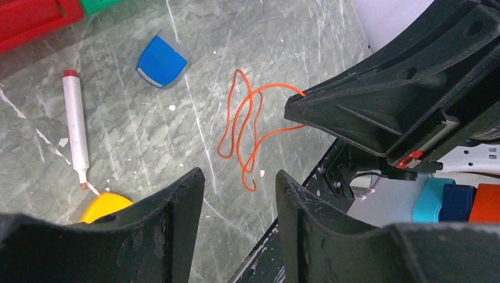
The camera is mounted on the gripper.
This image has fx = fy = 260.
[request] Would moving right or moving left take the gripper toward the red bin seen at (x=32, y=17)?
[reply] left
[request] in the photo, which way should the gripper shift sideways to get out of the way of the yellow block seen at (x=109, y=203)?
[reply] right
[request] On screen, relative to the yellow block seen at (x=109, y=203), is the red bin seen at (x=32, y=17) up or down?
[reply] up
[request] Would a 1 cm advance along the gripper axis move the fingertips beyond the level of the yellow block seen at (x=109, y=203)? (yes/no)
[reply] no
